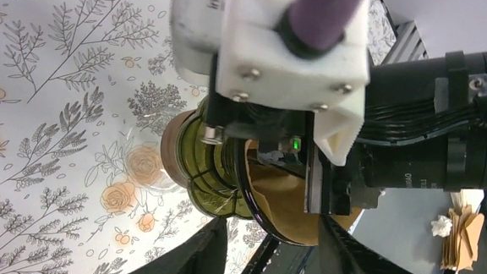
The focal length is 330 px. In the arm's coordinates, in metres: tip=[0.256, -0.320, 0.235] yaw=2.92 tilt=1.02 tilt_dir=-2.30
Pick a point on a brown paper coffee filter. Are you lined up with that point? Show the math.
Brown paper coffee filter: pixel (288, 190)
Spot straight below the gripper: (128, 195)
Gap right in the picture ≈ 0.036 m
Gap up in the picture ≈ 0.012 m
Picture right, in the arm's axes = (cos(yaw), sin(yaw)) = (cos(2.92), sin(2.92)) = (-0.976, 0.220)
Picture up, in the arm's axes = (-sin(yaw), cos(yaw)) = (-0.220, -0.976)
Move = gap right × picture right + gap up × picture up = 0.036 × (-0.976, 0.220) + 0.012 × (-0.220, -0.976) = (-0.038, -0.004) m
Goal = tip + move = (0.256, -0.320) + (-0.038, -0.004) = (0.218, -0.324) m
Length of the move = √((-0.038)² + (-0.004)²) = 0.038 m
Lined up (within 0.02 m)? 0.038 ≥ 0.02, so no
